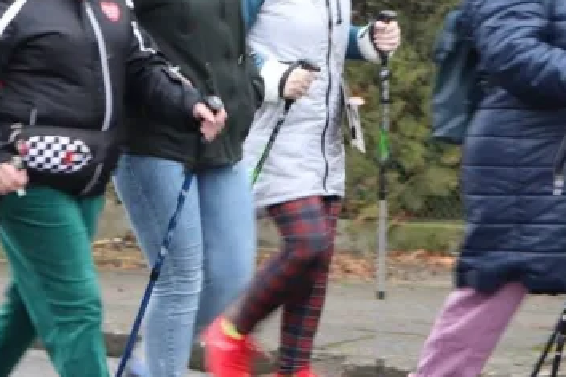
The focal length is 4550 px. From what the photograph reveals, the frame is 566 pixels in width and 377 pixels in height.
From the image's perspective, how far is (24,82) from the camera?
12227 mm

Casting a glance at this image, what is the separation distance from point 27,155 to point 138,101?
0.92m

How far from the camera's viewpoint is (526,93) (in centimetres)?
1315

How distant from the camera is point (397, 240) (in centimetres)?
2407

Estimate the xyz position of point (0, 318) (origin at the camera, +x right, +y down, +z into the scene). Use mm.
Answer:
(-816, 377, 13155)

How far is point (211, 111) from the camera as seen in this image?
12.7m

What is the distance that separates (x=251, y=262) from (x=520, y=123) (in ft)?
3.75

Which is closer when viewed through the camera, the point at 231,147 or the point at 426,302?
the point at 231,147

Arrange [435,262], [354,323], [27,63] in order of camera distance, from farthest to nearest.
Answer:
[435,262]
[354,323]
[27,63]

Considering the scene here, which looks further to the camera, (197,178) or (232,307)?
(232,307)

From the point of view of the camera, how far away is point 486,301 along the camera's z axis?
13710 millimetres

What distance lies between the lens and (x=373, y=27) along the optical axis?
1565 centimetres

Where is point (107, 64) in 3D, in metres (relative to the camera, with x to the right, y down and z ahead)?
(-0.48, -0.34, 12.37)

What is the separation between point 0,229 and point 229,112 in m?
1.49

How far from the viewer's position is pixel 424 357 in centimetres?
1407

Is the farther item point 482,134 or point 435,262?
point 435,262

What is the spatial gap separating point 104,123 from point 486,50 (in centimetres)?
140

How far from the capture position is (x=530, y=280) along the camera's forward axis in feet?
44.1

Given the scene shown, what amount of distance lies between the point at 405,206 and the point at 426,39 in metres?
0.99

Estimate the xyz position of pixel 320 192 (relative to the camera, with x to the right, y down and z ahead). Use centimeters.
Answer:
(13, 1, 1543)

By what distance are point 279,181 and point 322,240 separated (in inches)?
10.0

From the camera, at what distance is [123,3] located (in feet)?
41.5

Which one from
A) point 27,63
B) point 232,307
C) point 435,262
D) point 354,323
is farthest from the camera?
point 435,262
